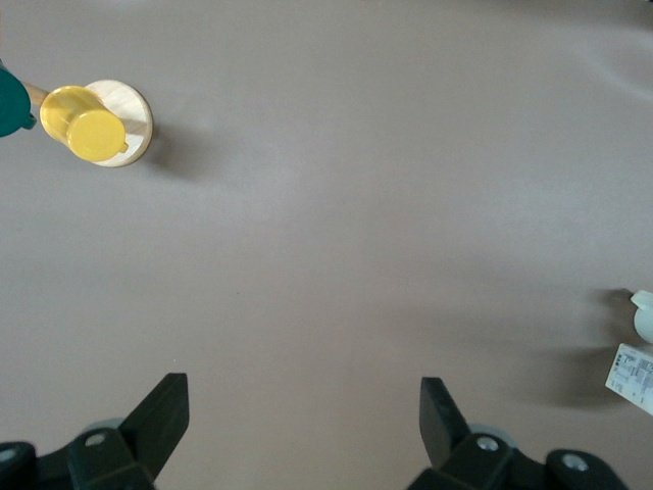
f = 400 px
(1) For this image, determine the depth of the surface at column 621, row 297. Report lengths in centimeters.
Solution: Along the camera's viewing axis, the surface at column 621, row 297 is 59.3 cm out.
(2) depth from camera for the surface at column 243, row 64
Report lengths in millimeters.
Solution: The distance from the camera to the surface at column 243, row 64 is 599 mm.
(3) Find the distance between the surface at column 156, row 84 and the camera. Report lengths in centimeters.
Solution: From the lens, the surface at column 156, row 84 is about 60.9 cm away.
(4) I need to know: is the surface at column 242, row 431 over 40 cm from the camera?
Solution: Yes
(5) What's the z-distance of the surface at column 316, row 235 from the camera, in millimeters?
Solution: In this image, the depth of the surface at column 316, row 235 is roughly 614 mm.
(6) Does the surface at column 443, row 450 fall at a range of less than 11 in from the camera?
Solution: Yes
